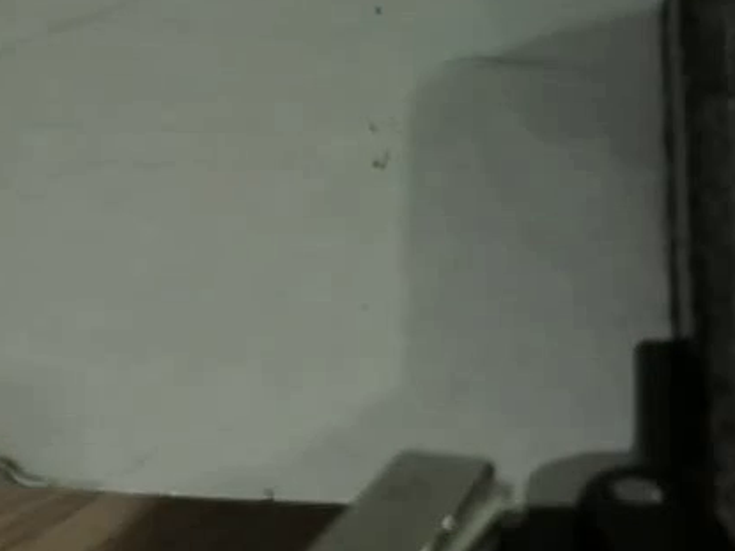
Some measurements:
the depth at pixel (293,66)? 20.8 centimeters
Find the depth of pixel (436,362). 20.6 centimeters
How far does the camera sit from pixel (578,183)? 19.4 centimeters
